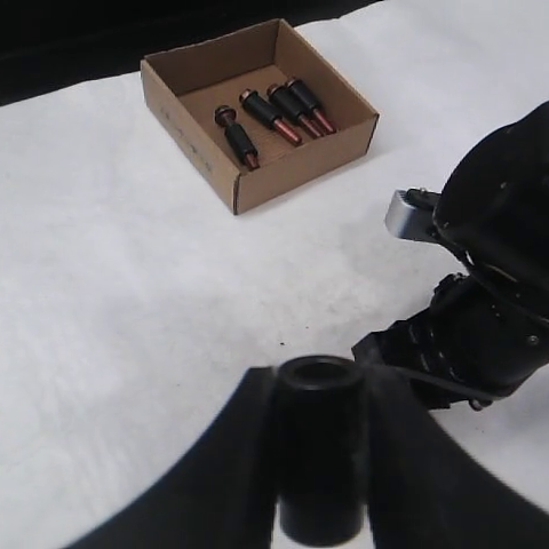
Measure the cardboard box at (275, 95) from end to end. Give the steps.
True span ≈ 15.7 cm
Endpoints: (177, 143), (332, 69)
Span in the image = √((332 - 177)² + (143 - 69)²) = 172 px
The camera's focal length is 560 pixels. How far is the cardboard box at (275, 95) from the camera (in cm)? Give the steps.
Depth = focal length · true span / span in the image = 560 · 15.7 / 172 = 51.1 cm
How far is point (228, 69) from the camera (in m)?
0.553
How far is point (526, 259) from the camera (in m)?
0.245
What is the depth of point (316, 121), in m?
0.539
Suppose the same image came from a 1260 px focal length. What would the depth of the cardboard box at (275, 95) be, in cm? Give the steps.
Depth = focal length · true span / span in the image = 1260 · 15.7 / 172 = 115.0 cm
